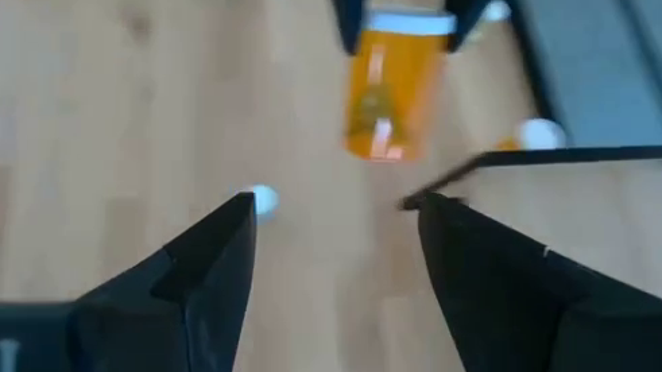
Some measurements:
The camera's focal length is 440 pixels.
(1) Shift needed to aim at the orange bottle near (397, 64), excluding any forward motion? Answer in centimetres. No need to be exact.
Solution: The offset is 3 centimeters right and 2 centimeters up.
